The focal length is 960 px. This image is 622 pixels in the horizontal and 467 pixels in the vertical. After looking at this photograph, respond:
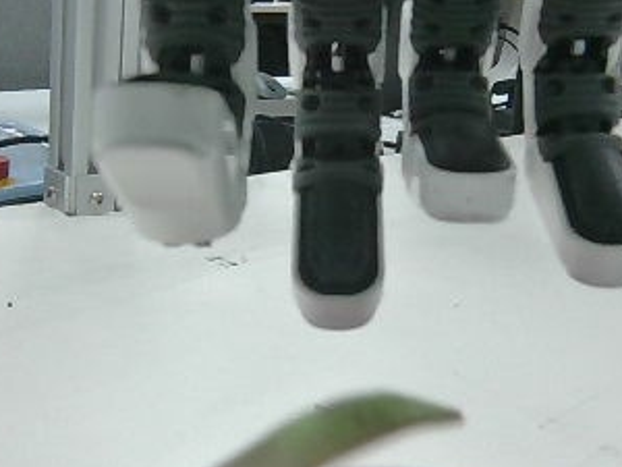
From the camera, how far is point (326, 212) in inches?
7.06

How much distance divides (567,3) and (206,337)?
0.30 m

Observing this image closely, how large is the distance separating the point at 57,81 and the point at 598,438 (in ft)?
1.18

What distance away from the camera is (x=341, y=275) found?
171 millimetres

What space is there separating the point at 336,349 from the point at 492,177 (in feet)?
0.87

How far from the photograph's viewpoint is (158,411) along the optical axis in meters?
0.38

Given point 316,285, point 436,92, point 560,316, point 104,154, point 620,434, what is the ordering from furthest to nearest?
point 560,316
point 620,434
point 436,92
point 316,285
point 104,154

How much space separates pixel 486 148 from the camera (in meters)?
0.19

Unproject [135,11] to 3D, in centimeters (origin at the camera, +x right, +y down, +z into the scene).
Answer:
(-10.2, -13.0, 55.7)

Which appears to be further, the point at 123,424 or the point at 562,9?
the point at 123,424

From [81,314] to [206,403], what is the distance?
0.10 meters

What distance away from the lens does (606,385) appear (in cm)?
43.7

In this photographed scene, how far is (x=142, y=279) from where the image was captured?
1.647 feet

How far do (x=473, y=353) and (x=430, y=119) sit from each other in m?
0.28

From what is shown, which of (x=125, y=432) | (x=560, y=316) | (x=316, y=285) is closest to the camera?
(x=316, y=285)

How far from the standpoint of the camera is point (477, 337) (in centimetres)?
47.3

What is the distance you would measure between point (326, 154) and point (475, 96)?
0.111 feet

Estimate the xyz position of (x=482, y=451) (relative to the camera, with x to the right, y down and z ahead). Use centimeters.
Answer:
(6.6, 8.4, 37.4)

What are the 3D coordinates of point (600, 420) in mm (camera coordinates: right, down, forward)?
(122, 79, 406)

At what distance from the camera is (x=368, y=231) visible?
0.18 metres

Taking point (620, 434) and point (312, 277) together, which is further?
point (620, 434)

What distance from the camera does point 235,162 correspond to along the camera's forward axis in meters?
0.13

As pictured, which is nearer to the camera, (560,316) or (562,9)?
(562,9)
